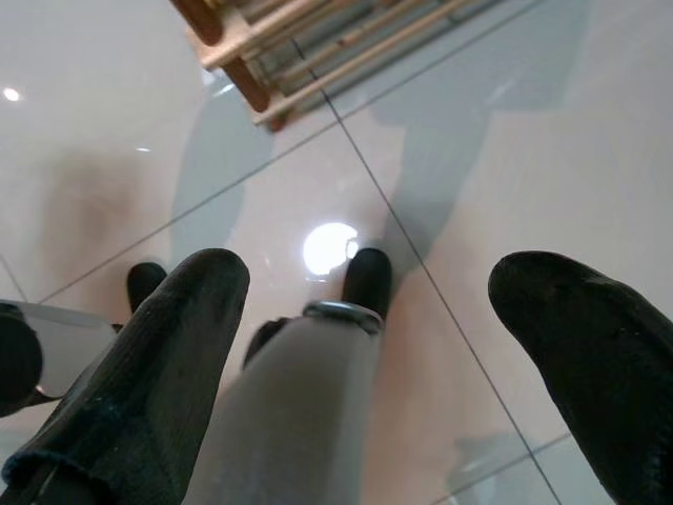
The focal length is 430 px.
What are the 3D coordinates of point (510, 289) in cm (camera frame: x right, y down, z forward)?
(4.0, 0.9, 9.4)

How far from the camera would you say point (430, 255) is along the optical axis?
1.995 feet

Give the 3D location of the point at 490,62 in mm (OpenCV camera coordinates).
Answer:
(225, -268, 591)

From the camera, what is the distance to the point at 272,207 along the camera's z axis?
631mm

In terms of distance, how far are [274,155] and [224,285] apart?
0.559m

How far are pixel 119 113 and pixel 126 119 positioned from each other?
1.5 centimetres

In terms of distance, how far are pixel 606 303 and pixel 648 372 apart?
0.48 inches

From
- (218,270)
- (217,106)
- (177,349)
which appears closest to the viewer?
(177,349)

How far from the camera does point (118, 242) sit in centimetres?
65.0

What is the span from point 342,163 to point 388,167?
6.9 centimetres

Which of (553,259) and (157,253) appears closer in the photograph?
(553,259)

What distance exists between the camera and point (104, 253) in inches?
25.65

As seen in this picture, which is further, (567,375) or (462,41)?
(462,41)

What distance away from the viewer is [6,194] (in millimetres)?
657

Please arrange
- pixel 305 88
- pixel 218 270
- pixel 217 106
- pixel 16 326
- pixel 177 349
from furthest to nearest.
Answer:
pixel 217 106, pixel 305 88, pixel 16 326, pixel 218 270, pixel 177 349

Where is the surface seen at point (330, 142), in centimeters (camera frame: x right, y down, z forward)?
(-0.5, -15.8, 61.7)

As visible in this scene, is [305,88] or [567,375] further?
[305,88]

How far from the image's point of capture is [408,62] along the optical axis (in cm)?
60.0

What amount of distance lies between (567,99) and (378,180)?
291 millimetres

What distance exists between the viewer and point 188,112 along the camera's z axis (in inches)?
24.76

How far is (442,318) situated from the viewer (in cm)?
61.2

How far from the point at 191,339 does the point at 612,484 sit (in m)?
0.075

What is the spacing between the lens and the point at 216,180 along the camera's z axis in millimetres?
634
